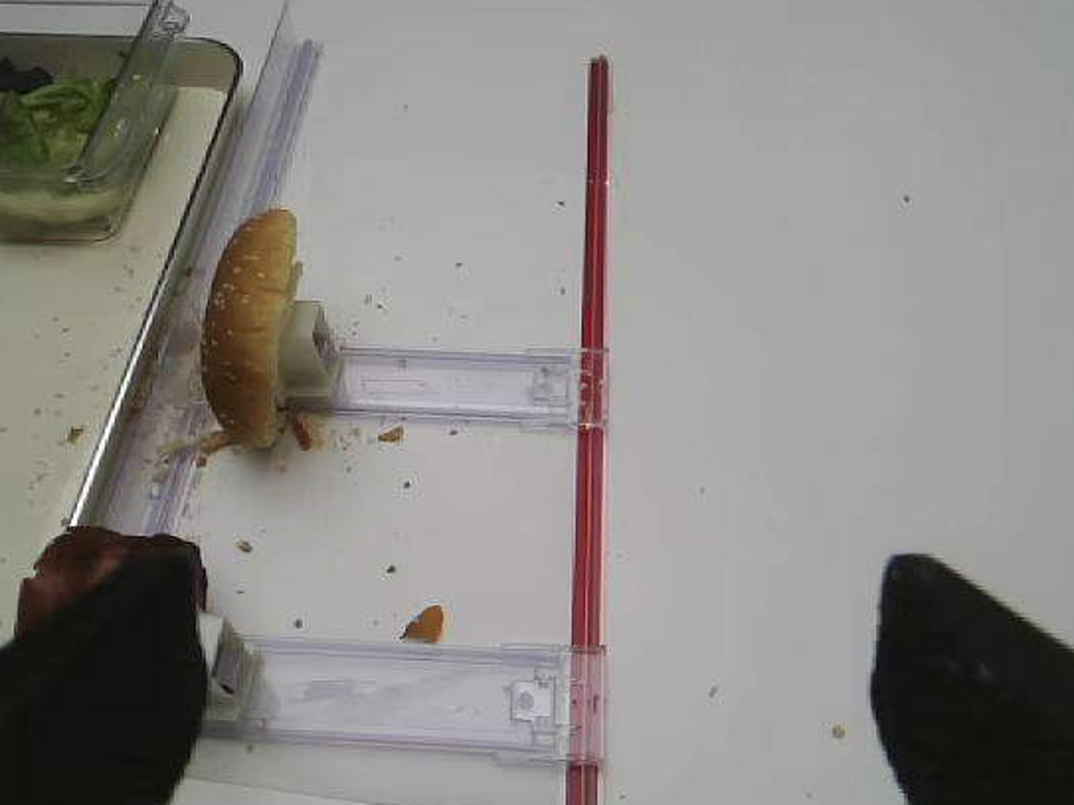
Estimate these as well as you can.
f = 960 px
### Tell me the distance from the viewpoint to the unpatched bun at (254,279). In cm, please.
34.3cm

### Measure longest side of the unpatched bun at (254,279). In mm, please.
86mm

